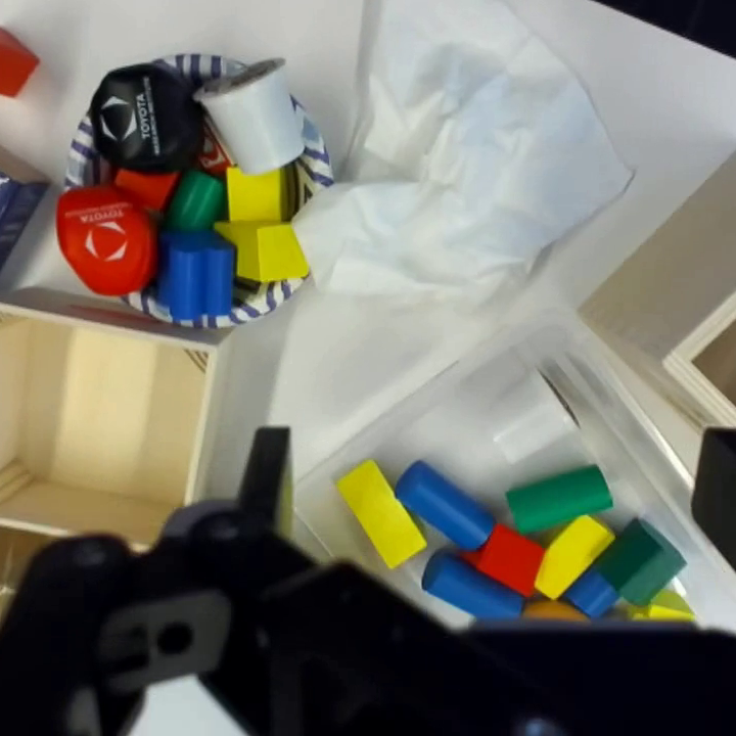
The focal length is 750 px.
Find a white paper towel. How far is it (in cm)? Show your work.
Position in the image: (484, 167)
Edge pixels: (357, 127), (597, 209)
Span in the image = √((597 − 357)² + (209 − 127)²) = 254 px
True span ≈ 15.2 cm
Distance from the camera = focal length × true span / span in the image = 750 × 15.2 / 254 = 44.9 cm
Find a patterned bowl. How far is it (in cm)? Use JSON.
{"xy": [257, 297], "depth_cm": 42.3}
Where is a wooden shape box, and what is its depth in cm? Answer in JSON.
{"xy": [97, 381], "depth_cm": 46.6}
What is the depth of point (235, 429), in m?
0.48
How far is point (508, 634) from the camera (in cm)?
9.6
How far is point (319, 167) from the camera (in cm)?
40.9
